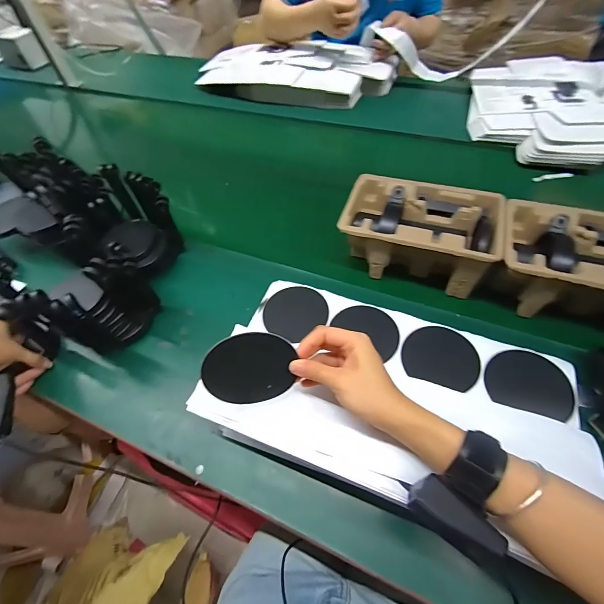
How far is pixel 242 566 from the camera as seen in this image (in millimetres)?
486

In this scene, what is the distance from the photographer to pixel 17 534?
0.81 m

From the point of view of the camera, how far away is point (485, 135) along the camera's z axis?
756mm

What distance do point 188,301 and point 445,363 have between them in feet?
1.30

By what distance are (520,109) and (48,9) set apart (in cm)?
251.7

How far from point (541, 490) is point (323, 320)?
11.36 inches

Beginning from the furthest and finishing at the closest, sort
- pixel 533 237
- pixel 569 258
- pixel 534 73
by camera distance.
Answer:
pixel 534 73
pixel 533 237
pixel 569 258

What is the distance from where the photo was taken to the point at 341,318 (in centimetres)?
46.7

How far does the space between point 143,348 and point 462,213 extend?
536 mm

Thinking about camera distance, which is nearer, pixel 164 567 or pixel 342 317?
pixel 342 317

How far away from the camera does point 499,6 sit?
4.539ft

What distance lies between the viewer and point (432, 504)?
10.16 inches

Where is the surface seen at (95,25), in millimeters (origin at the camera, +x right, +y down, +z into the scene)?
(-816, -1092, 1307)

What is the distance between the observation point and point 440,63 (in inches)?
65.36

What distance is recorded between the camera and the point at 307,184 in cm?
113.3

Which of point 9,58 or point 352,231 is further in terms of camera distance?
point 9,58

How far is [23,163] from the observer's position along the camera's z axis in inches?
22.62

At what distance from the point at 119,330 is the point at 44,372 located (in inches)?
5.22

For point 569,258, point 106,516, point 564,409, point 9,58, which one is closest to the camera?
point 564,409

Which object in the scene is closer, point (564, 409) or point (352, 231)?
point (564, 409)

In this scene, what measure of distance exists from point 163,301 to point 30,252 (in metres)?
0.43

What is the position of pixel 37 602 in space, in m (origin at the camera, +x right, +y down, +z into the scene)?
(-0.710, 0.809, 0.889)

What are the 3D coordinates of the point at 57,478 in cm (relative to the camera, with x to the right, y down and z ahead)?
(-80.5, 58.2, 108.8)
